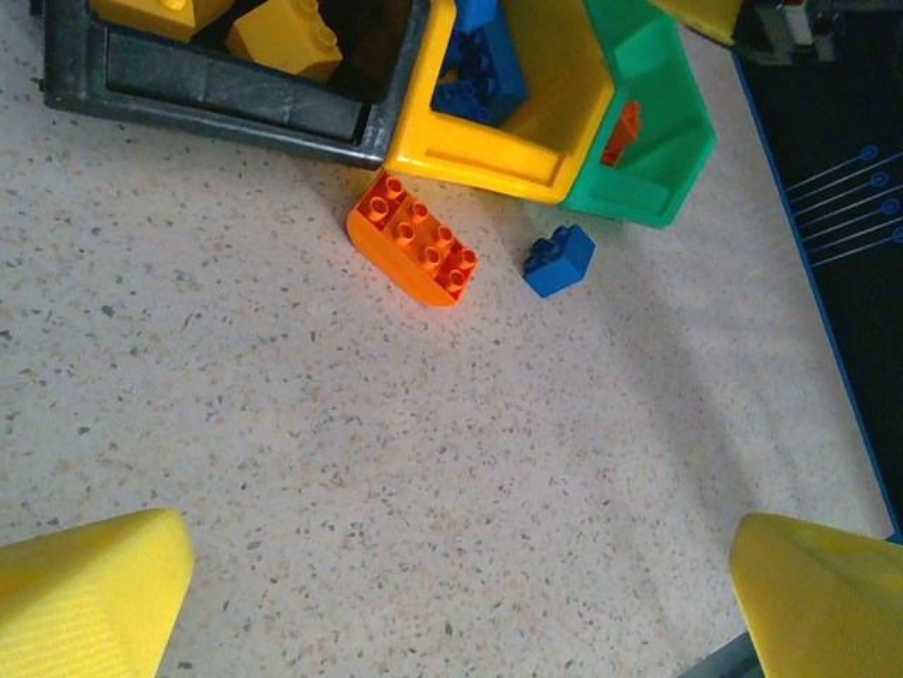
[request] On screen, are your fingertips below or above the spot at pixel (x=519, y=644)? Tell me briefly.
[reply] In the image, the fingertips are above the spot at pixel (x=519, y=644).
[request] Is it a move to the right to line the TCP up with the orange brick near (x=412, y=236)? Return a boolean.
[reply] false
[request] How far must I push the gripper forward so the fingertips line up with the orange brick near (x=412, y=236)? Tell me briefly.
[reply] 0.170 m.
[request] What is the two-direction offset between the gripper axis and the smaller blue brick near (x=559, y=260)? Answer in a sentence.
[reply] Move the gripper 0.054 m to the right and 0.026 m down.
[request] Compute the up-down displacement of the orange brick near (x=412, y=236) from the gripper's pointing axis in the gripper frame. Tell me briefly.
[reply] Just 0.002 m up.
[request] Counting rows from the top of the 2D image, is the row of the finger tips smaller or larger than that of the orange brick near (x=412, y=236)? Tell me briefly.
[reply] The row number is larger for the finger tips.
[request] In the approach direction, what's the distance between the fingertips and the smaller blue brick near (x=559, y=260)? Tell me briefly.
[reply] Something like 0.220 m.
